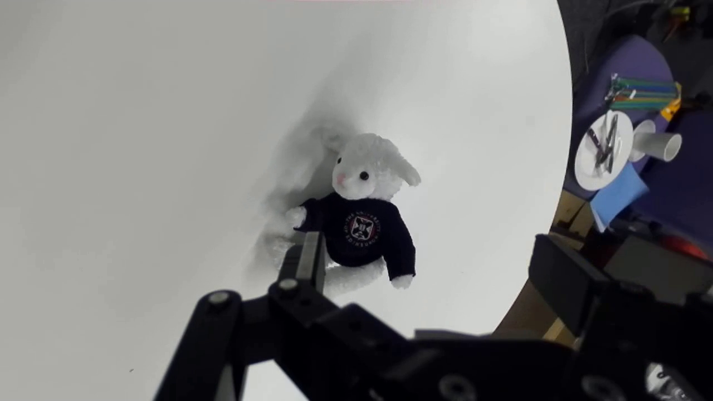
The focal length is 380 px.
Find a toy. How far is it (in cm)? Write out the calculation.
Pixel: (355, 215)
Edges: (348, 279), (356, 134)
Span in the image = sqrt((356 - 348)^2 + (279 - 134)^2) = 145 px
Real span ≈ 22.5 cm
Distance = focal length * real span / span in the image = 380 * 22.5 / 145 = 59.0 cm
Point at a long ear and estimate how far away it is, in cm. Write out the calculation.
Pixel: (404, 170)
Edges: (391, 157), (418, 184)
Span in the image = sqrt((418 - 391)^2 + (184 - 157)^2) = 38 px
Real span ≈ 5.4 cm
Distance = focal length * real span / span in the image = 380 * 5.4 / 38 = 54.0 cm
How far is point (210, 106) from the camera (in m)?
0.515
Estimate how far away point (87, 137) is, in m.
0.468
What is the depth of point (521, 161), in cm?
80.4
